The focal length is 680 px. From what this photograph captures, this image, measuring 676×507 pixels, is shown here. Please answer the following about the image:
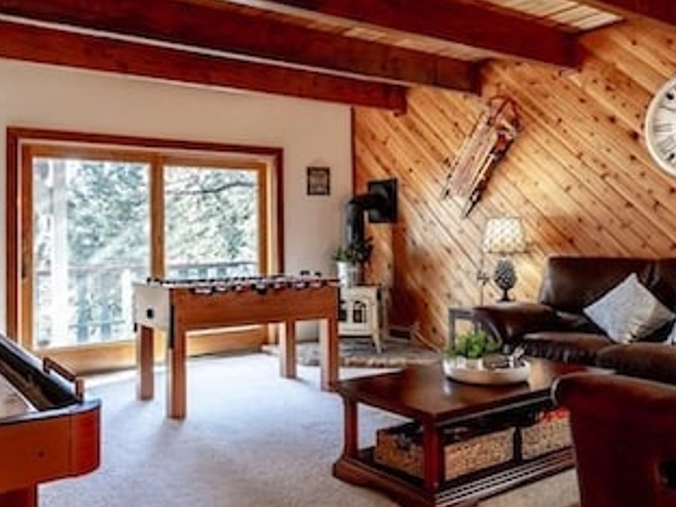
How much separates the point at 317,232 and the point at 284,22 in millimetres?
2630

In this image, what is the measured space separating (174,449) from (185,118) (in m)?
3.25

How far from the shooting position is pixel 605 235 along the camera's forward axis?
16.8 feet

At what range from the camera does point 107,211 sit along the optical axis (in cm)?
559

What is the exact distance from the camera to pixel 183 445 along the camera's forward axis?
11.9 ft

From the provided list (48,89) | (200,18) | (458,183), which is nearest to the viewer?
(200,18)

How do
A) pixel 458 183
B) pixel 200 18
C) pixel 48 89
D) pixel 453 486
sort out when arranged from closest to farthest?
1. pixel 453 486
2. pixel 200 18
3. pixel 48 89
4. pixel 458 183

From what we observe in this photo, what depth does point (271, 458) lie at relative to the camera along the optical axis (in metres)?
3.47

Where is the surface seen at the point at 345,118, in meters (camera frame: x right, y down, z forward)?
(0.07, -1.42, 7.05)

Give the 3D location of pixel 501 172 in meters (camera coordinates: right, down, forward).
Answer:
(1.35, -0.69, 5.80)

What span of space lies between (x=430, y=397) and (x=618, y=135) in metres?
2.93

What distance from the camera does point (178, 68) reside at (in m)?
5.26

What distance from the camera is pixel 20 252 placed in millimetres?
5088

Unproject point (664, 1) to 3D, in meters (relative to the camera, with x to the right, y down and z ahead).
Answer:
(1.89, -1.48, 4.05)

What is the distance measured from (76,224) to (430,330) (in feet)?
11.0

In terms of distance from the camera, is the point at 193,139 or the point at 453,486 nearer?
the point at 453,486

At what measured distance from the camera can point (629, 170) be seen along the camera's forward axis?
495 centimetres

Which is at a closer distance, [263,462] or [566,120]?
[263,462]

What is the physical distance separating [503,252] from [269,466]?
2783 millimetres

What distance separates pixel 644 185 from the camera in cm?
488

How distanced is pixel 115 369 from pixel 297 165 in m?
2.57

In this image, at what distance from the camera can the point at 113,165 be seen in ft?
18.4

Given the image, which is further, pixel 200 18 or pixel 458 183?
pixel 458 183
